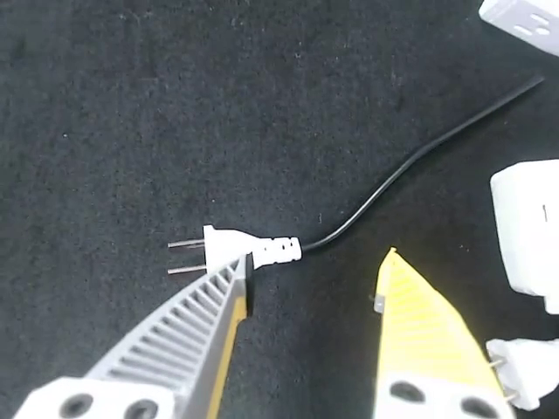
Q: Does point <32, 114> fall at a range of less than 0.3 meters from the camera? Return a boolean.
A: True
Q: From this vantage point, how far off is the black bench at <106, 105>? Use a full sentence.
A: Measured from the camera, the black bench at <106, 105> is 0.183 meters away.
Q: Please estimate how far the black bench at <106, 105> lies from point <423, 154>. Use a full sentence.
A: The distance separating the black bench at <106, 105> and point <423, 154> is roughly 0.143 meters.
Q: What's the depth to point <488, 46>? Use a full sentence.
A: The distance from the camera to point <488, 46> comes out to 0.177 meters.
